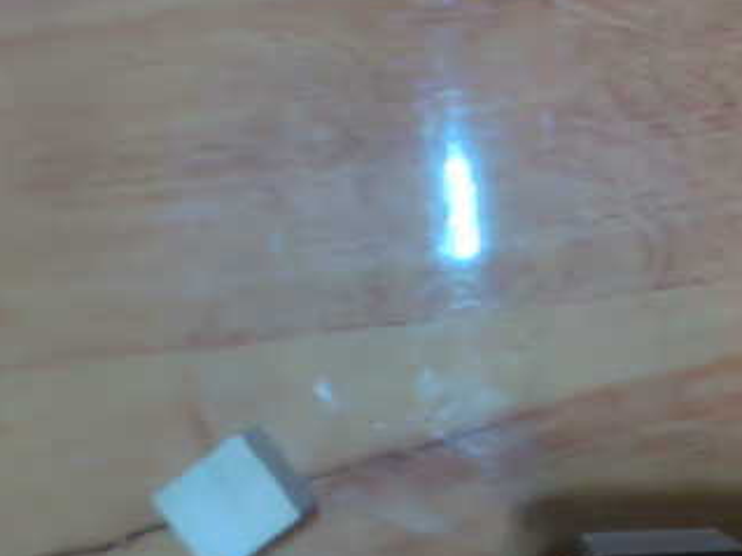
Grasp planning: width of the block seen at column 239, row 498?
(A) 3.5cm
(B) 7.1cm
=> (A)
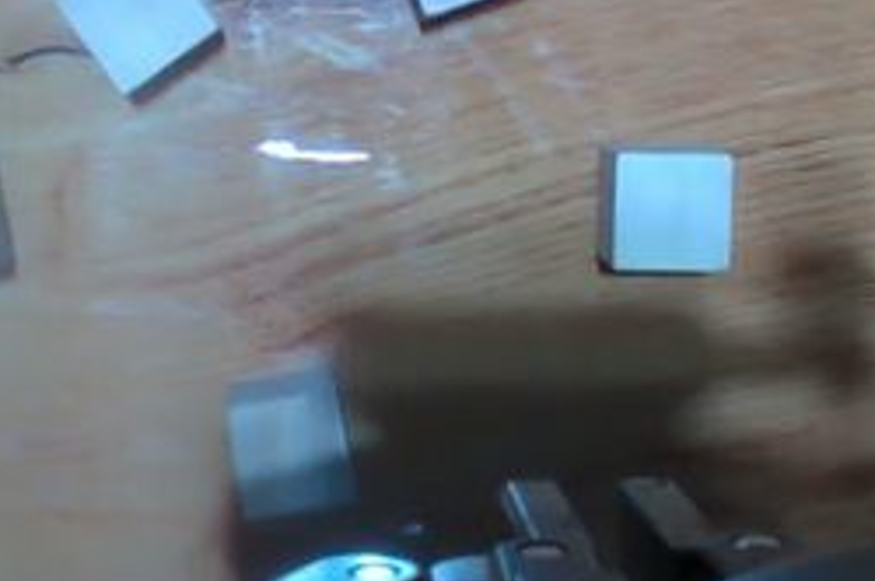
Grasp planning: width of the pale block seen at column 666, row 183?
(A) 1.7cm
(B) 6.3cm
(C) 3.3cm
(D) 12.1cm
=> (C)
